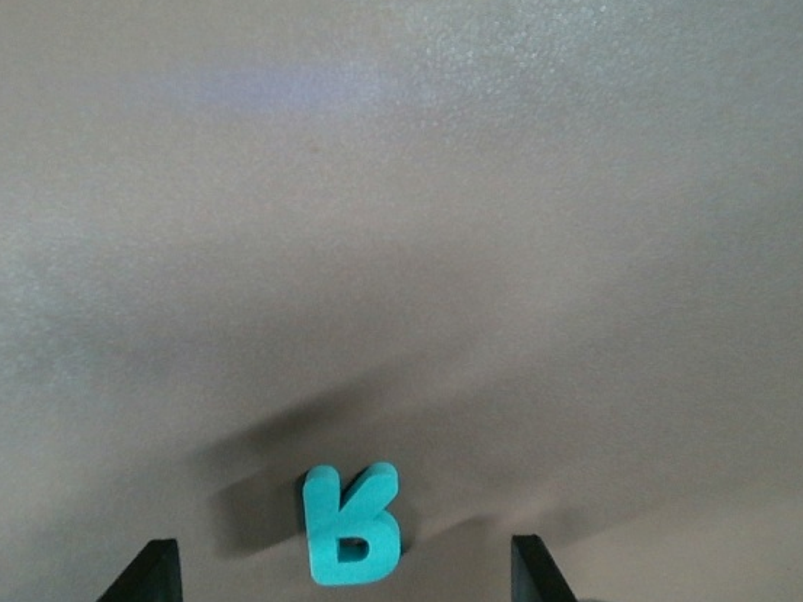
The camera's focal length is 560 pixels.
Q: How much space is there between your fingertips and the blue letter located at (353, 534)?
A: ~12 millimetres.
